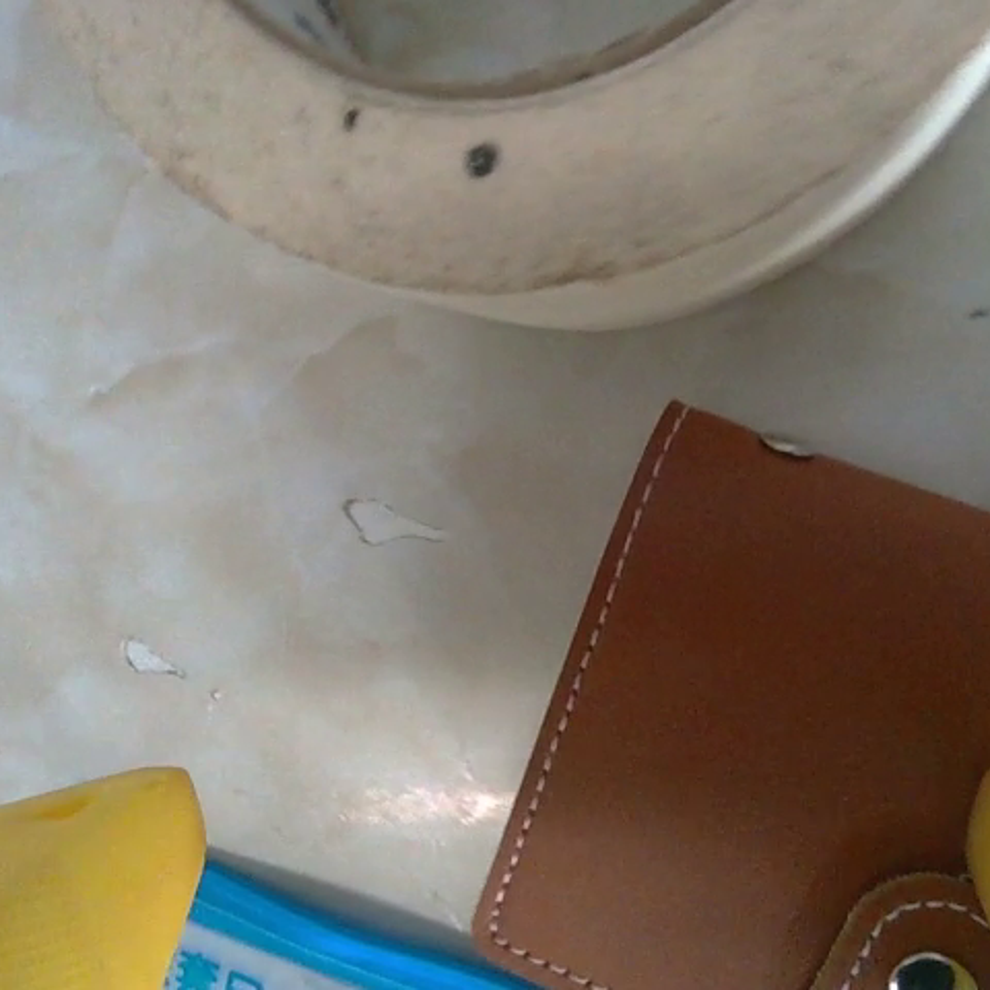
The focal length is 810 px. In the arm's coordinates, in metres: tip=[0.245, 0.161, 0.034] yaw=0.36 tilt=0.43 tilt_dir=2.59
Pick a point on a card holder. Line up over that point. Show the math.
Card holder: pixel (896, 702)
Where the gripper would land: (625, 748)
Gap right in the picture: about 0.035 m
Gap up in the picture: about 0.009 m
Picture right, in the arm's axes = (cos(yaw), sin(yaw)) = (cos(0.36), sin(0.36)) = (0.936, 0.352)
Picture up, in the arm's axes = (-sin(yaw), cos(yaw)) = (-0.352, 0.936)
Move = gap right * picture right + gap up * picture up = 0.035 * (0.936, 0.352) + 0.009 * (-0.352, 0.936) = (0.030, 0.021) m
Goal = tip + move = (0.245, 0.161) + (0.030, 0.021) = (0.275, 0.182) m
Length of the move = sqrt(0.030^2 + 0.021^2) = 0.037 m
Lined up already (within 0.02 m)? 0.037 >= 0.02, so no
